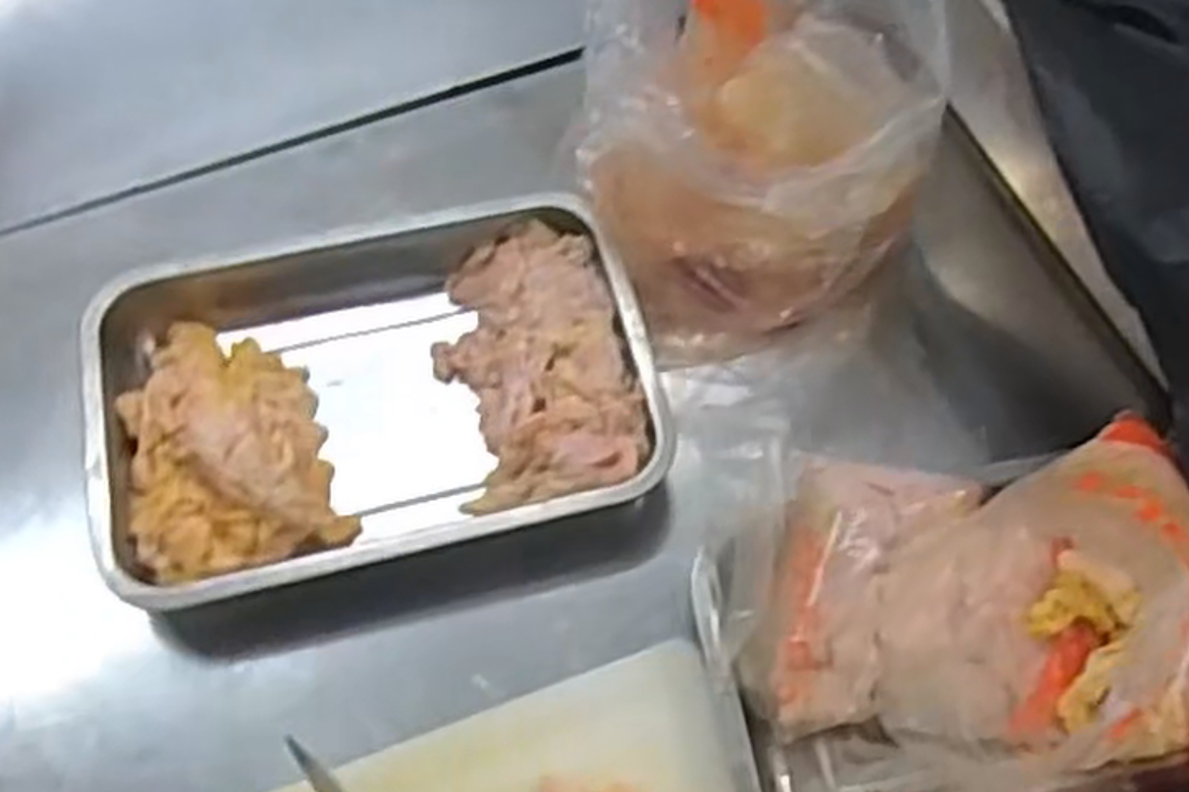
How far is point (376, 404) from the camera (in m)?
0.664
